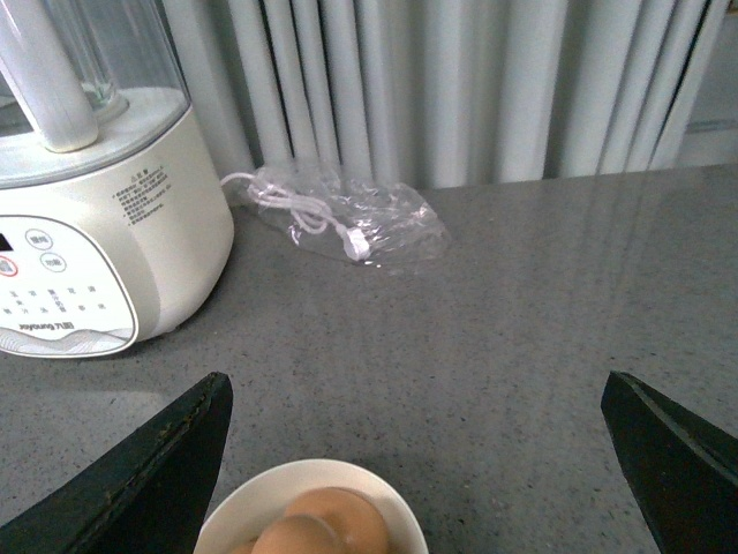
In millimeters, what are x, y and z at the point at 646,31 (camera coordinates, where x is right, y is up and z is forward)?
(291, 265, 479)

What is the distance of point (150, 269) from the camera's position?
13.94 inches

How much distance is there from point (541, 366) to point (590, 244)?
0.19 metres

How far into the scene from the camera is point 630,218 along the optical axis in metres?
0.50

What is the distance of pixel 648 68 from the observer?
1.654 feet

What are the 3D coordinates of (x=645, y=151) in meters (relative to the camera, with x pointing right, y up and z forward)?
(0.347, 0.165, 0.575)

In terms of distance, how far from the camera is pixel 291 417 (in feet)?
1.10

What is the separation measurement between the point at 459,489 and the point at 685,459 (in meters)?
0.23

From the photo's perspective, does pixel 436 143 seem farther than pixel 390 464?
Yes

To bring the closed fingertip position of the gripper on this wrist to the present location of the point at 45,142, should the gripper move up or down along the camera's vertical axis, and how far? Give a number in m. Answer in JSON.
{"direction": "up", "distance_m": 0.118}

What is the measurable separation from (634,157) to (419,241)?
33.1 cm

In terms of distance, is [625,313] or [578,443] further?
[625,313]

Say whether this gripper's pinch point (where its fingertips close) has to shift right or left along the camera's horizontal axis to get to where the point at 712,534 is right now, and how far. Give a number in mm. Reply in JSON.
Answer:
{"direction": "right", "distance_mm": 46}

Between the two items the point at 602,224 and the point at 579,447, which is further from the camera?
the point at 602,224

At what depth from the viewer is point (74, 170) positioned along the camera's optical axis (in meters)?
0.30

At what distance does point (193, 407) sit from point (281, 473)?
0.19m

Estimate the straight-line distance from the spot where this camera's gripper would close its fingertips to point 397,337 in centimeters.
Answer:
29.3

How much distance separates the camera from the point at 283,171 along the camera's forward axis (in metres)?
0.55

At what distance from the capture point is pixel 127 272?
337 millimetres

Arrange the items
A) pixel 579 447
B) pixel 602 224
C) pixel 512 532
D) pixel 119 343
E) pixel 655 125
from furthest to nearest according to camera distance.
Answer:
pixel 655 125, pixel 602 224, pixel 119 343, pixel 579 447, pixel 512 532

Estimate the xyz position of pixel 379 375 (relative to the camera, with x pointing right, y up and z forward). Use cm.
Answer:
(0.8, -7.3, 36.1)

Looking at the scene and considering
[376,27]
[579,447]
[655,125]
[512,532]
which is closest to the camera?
[512,532]

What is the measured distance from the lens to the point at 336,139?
1.832ft

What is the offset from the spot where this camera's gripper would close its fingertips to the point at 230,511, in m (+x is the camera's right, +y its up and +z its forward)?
(-0.081, -0.098, 0.138)

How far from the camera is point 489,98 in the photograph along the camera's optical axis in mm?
550

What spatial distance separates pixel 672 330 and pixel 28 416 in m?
0.52

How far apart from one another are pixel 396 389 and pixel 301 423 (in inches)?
2.92
